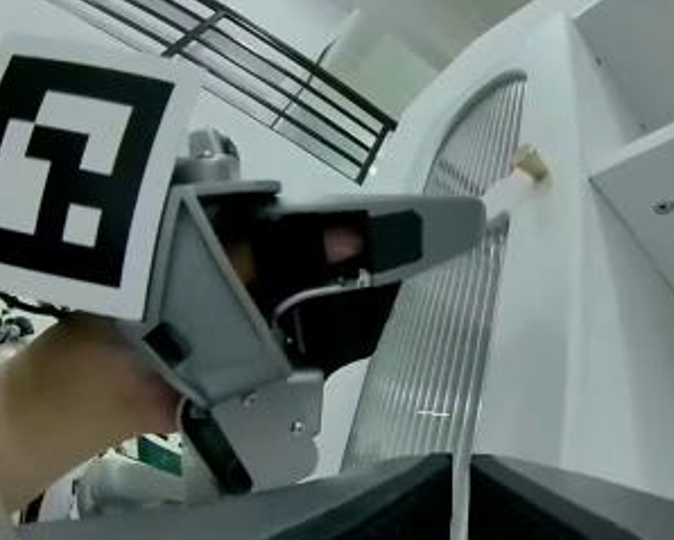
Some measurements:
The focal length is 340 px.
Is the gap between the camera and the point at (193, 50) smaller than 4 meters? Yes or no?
Yes.

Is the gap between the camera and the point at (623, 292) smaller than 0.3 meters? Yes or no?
Yes.

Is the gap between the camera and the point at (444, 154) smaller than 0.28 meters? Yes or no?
No.

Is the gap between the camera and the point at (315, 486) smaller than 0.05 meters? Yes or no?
No.

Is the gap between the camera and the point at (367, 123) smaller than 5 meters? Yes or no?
Yes.

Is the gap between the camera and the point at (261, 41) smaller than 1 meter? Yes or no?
No.

